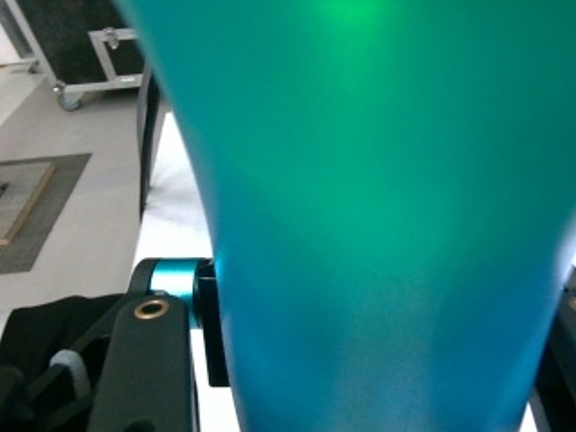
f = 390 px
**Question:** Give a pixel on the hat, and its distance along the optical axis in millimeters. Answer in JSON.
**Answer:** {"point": null, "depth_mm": null}

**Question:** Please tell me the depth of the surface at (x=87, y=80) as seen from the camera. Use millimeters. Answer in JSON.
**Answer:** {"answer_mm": 1684}

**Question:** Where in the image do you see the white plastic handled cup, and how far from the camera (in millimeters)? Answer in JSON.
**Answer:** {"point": null, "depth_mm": null}

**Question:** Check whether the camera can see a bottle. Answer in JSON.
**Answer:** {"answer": true}

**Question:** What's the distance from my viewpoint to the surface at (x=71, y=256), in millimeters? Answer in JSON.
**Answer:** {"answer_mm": 1197}

